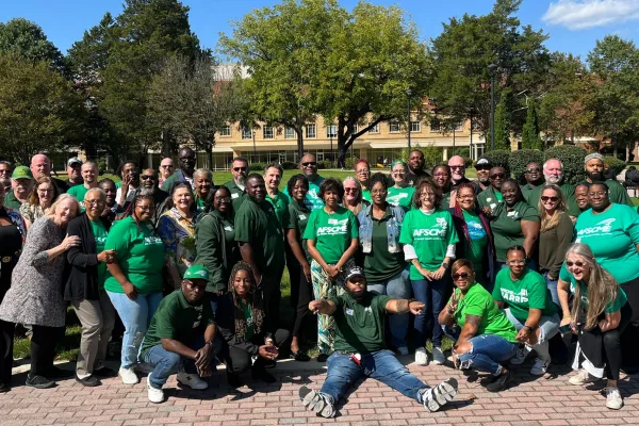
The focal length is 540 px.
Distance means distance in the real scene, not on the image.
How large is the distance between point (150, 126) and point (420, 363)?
43.9m

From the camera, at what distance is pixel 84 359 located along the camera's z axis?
5078mm

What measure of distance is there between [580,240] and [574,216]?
1.10 meters

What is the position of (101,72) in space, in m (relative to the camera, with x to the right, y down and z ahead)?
(-20.36, -13.09, 50.62)

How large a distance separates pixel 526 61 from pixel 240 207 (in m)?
56.0

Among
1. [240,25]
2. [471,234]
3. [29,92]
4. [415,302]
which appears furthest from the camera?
[240,25]

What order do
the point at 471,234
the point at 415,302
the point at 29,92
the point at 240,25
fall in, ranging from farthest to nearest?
the point at 240,25 → the point at 29,92 → the point at 471,234 → the point at 415,302

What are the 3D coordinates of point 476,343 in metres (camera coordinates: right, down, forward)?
(1.40, 1.16, 4.82)

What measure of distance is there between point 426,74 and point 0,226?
42.7 m

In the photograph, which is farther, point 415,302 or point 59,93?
point 59,93

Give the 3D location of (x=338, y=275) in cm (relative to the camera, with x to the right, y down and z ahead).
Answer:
(19, 63, 545)

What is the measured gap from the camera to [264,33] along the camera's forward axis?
139 ft

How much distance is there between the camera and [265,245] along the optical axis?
5.40 meters

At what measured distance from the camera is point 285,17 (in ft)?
138

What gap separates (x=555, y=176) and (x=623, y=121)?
4678cm

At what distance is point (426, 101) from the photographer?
190 ft

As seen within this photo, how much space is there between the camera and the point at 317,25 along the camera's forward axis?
41938mm

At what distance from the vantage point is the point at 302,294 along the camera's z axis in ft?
19.3

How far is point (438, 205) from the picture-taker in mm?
5586

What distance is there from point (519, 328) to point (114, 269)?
3.84 m

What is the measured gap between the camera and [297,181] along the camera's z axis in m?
6.09

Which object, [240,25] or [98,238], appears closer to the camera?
[98,238]

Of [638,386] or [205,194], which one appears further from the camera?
[205,194]
